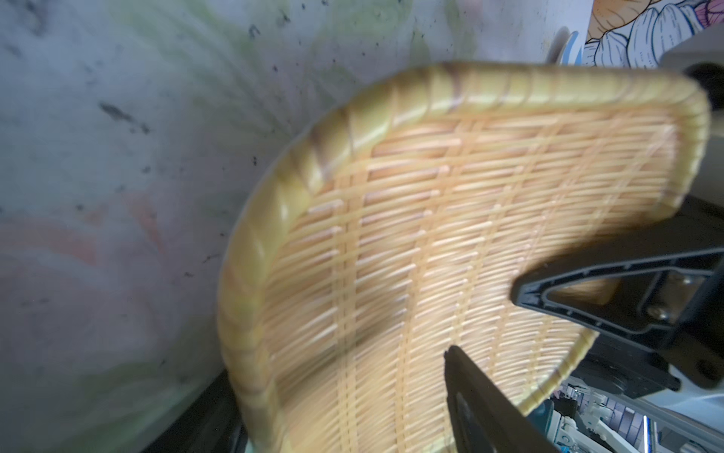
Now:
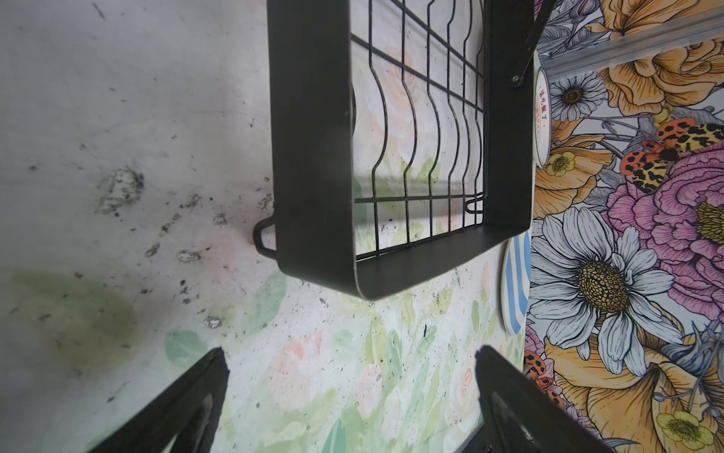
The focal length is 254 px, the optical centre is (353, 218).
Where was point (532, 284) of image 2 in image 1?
hidden
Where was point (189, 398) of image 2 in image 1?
on the gripper
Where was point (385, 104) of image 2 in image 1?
out of view
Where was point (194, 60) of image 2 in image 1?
out of view
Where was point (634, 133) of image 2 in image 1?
out of view
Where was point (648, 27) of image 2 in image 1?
out of view
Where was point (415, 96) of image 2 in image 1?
out of view
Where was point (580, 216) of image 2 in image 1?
[659, 21]
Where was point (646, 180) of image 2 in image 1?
out of view
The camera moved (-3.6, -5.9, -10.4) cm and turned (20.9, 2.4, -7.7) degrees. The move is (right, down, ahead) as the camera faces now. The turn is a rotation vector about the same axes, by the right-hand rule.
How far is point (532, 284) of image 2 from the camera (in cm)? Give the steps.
Match in image 1: hidden, so can't triangulate
Estimated depth ≈ 66.6 cm
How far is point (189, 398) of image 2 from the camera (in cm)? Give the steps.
Match in image 1: it moves with the camera, so can't triangulate
Estimated depth ≈ 7.1 cm
